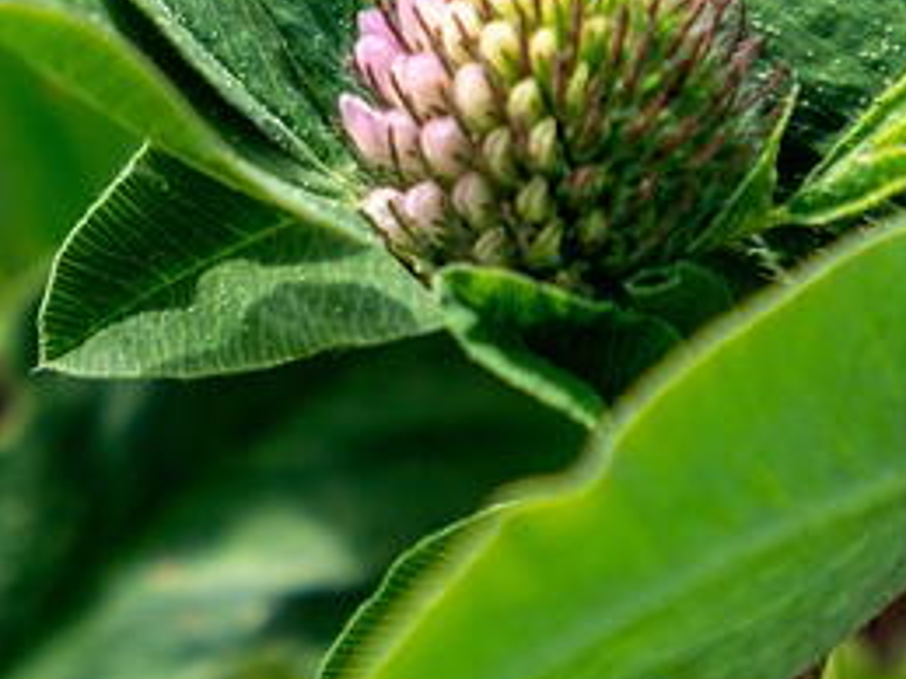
<question>What depth does the camera see the pale green floret seen at 557,96 at (mm)?</question>
<answer>roughly 191 mm</answer>
